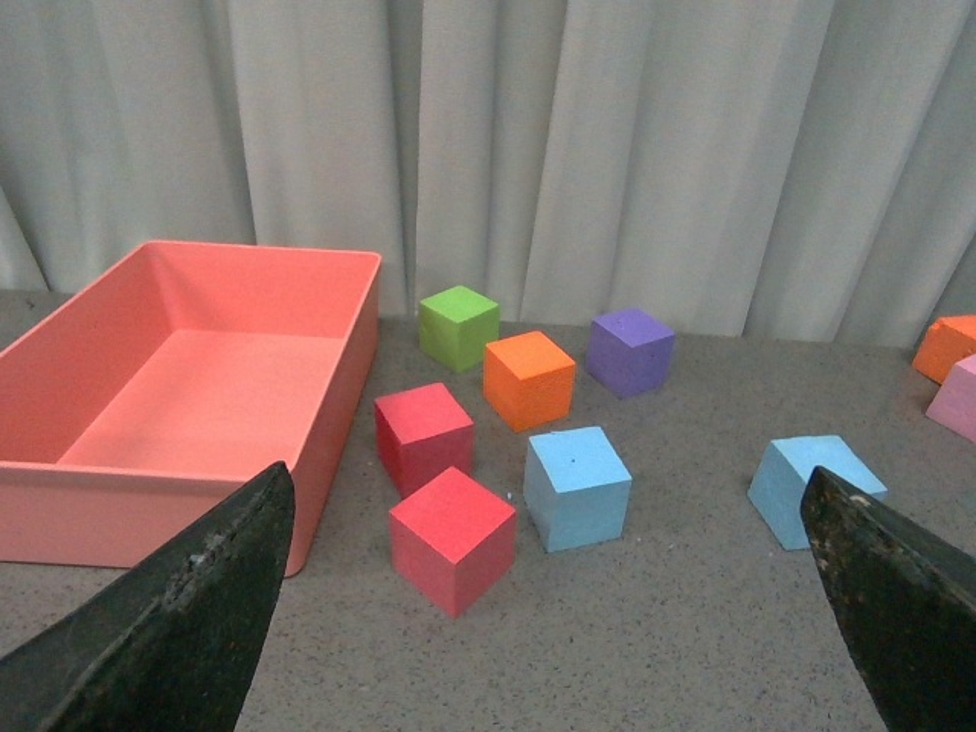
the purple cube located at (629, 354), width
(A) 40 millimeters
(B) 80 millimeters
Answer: (B) 80 millimeters
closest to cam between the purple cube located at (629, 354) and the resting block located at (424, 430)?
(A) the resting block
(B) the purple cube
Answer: (A) the resting block
